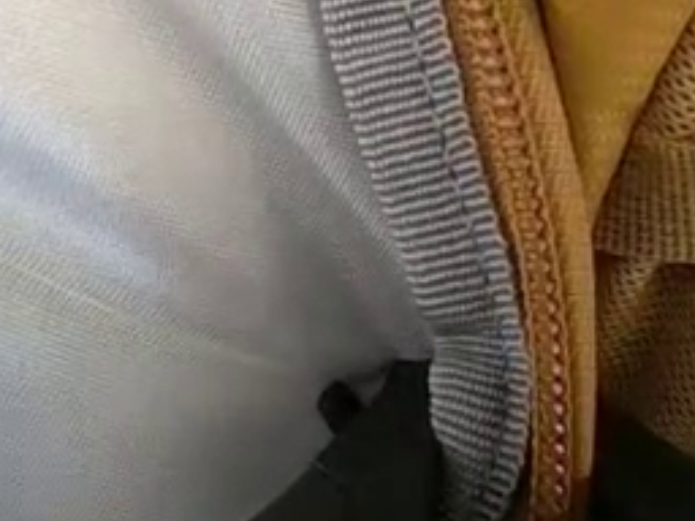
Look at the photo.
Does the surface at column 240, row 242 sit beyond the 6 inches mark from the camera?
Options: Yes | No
No

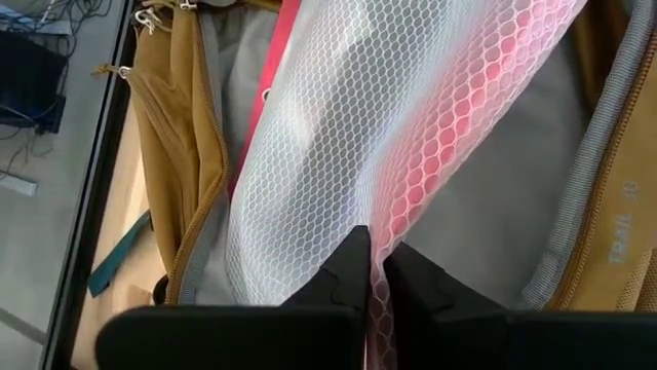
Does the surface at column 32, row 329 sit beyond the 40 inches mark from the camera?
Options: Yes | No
Yes

